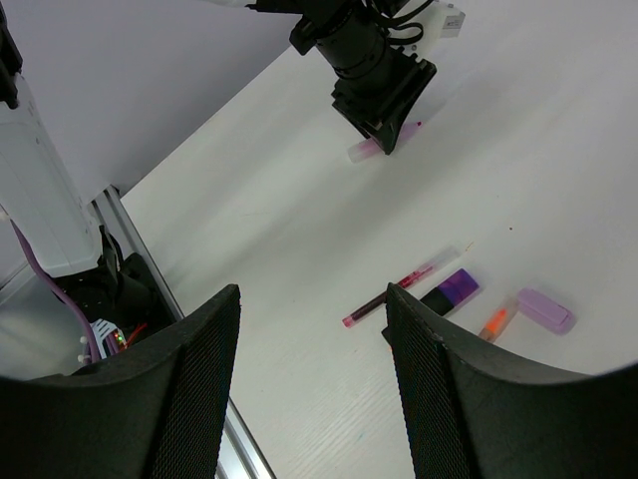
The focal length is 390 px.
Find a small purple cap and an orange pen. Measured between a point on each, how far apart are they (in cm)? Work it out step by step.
Small purple cap: at (460, 286), depth ≈ 38.2 cm
Orange pen: at (505, 311), depth ≈ 36.2 cm
Gap in the image plane ≈ 4.2 cm
Depth gap = 38.2 - 36.2 = 2.0 cm
Distance = √(gap in the image plane² + depth gap²) = √(4.2² + 2.0²) = 4.7 cm
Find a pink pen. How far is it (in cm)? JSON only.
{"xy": [366, 149], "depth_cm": 52.5}
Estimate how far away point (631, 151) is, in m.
0.39
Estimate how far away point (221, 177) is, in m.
0.62
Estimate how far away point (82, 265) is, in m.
0.41
